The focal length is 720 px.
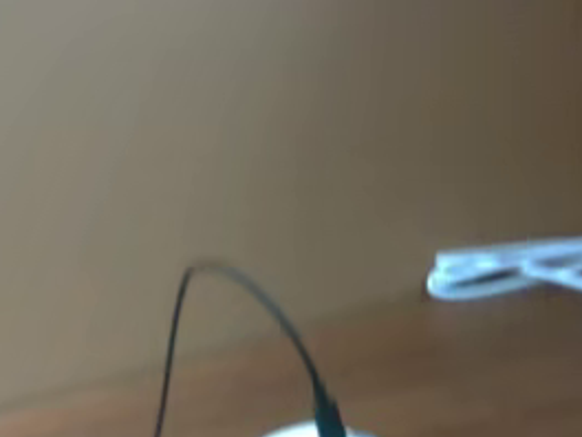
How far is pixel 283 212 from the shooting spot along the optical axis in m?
0.651

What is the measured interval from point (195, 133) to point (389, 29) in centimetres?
18.5

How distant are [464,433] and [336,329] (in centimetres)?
19.2

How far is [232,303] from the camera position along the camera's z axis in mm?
656

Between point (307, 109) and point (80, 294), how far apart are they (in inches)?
10.04

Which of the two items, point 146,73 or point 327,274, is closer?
point 146,73

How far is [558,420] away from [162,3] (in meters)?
0.414

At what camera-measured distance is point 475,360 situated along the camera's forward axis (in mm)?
580

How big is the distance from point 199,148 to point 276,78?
0.088 meters

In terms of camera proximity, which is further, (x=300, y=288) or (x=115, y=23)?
(x=300, y=288)

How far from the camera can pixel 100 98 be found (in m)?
0.578

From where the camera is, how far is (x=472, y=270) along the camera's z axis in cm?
69.2

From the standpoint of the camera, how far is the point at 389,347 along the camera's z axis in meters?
0.623

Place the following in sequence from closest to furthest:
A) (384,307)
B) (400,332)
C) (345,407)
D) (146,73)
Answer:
1. (345,407)
2. (146,73)
3. (400,332)
4. (384,307)

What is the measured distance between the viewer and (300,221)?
2.157 feet

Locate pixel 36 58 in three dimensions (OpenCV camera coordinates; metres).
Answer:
(-0.205, -0.131, 0.555)

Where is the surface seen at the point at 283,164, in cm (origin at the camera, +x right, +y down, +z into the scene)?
(-0.9, -4.7, 64.0)

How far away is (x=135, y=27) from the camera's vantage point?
1.885 feet

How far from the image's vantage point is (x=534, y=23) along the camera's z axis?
0.677m

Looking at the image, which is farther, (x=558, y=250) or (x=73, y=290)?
(x=558, y=250)

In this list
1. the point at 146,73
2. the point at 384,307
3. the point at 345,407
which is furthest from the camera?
the point at 384,307

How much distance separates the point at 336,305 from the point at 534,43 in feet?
0.936

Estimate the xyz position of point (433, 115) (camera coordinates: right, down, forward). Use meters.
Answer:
(0.119, -0.090, 0.671)
